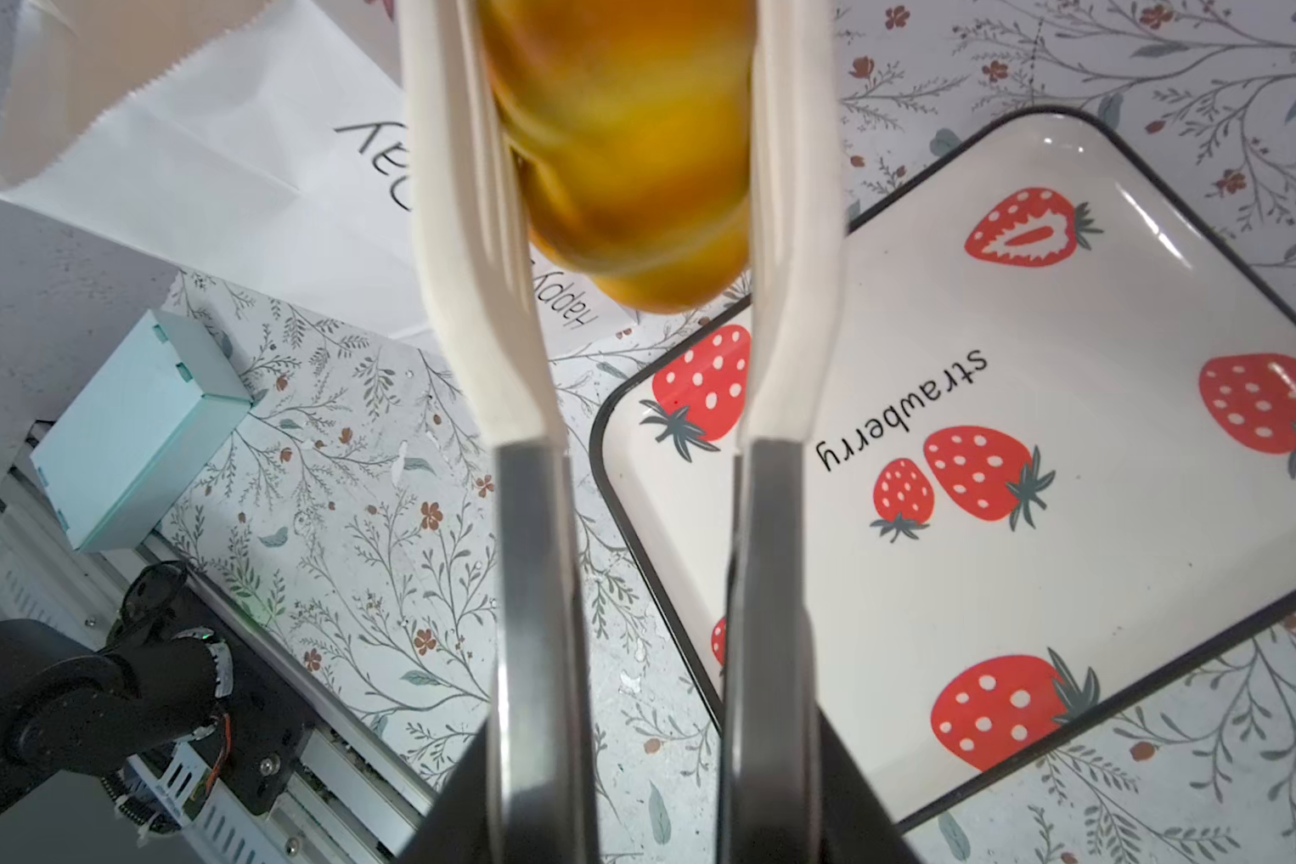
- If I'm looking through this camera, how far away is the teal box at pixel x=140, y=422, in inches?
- Roughly 17.3 in.
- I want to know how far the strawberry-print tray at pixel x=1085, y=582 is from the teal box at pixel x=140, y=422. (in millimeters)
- Roughly 642 mm.
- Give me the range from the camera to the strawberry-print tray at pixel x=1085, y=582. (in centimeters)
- Estimated at 29.3 cm.
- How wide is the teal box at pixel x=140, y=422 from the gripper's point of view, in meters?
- I'd put it at 0.114 m.
